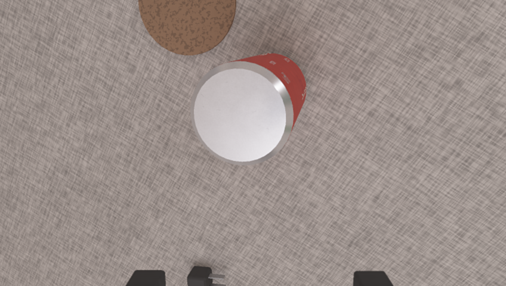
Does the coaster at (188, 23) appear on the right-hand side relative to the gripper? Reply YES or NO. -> NO
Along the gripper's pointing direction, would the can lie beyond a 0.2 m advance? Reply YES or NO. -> NO
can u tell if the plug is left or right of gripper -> left
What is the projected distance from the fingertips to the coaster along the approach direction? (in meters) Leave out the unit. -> 0.236
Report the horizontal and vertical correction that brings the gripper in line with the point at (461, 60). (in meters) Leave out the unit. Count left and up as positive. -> (-0.168, 0.076)
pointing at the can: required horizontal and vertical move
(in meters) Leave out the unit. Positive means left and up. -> (0.006, 0.045)
